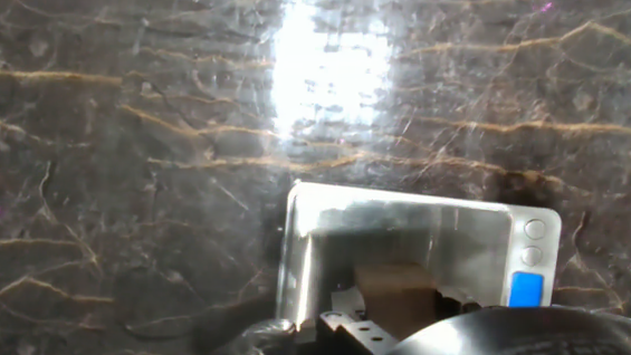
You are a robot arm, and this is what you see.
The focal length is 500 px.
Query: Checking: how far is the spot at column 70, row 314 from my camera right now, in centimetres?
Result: 24.5 centimetres
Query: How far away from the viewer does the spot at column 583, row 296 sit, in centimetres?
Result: 24.8 centimetres
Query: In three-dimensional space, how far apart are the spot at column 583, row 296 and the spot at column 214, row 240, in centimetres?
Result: 18.2 centimetres
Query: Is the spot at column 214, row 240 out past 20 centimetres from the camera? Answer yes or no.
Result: yes
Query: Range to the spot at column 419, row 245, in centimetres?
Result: 24.2 centimetres
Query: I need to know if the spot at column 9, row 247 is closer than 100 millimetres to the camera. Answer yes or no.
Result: no
